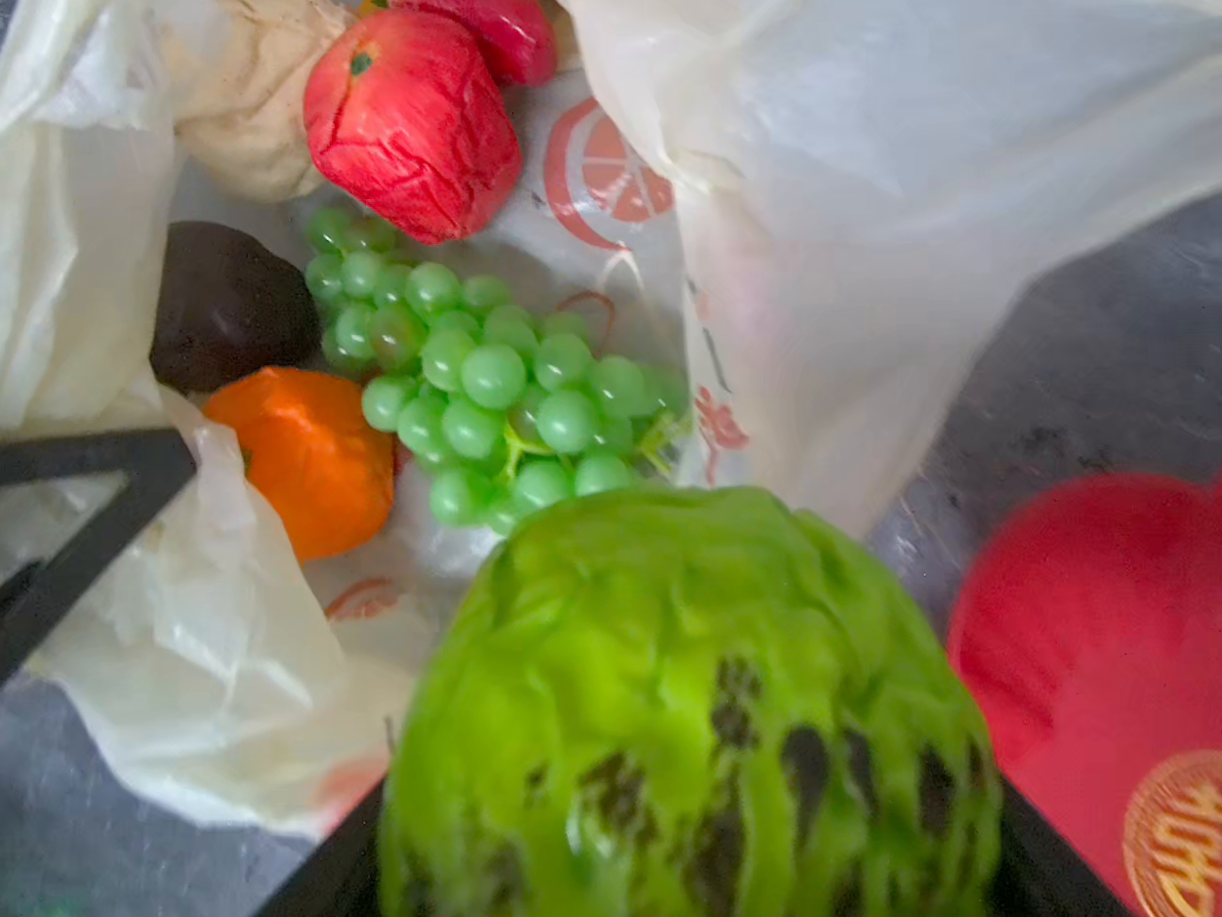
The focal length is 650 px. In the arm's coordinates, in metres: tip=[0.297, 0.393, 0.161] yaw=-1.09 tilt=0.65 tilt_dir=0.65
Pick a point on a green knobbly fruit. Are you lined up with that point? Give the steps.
Green knobbly fruit: pixel (685, 718)
Spot straight below the gripper: (696, 762)
Error right in the image ~ 0.004 m
Error up in the image ~ 0.017 m
Image right, in the arm's axes = (cos(yaw), sin(yaw)) = (cos(-1.09), sin(-1.09)) = (0.462, -0.887)
Image up, in the arm's axes = (-sin(yaw), cos(yaw)) = (0.887, 0.462)
Move = error right * image right + error up * image up = 0.004 * (0.462, -0.887) + 0.017 * (0.887, 0.462) = (0.017, 0.004) m
New position = tip + move = (0.297, 0.393) + (0.017, 0.004) = (0.314, 0.397) m
Length of the move = sqrt(0.017**2 + 0.004**2) = 0.017 m
Lined up (within 0.02 m)? 0.017 < 0.02, so yes
